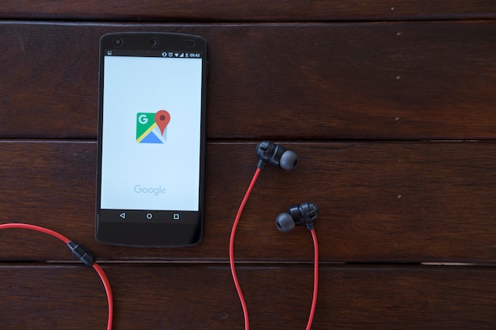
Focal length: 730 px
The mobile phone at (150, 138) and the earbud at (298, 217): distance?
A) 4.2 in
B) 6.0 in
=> A
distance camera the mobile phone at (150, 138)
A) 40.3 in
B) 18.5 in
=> B
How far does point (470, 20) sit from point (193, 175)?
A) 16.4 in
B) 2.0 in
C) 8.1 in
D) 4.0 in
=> C
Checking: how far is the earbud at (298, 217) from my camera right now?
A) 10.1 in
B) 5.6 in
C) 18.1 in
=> C
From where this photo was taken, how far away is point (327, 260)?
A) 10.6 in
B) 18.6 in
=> B
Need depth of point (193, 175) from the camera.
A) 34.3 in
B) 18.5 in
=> B
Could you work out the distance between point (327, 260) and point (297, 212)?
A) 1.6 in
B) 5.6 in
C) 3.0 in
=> A
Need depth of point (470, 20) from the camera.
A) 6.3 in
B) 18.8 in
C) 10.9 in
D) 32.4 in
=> B
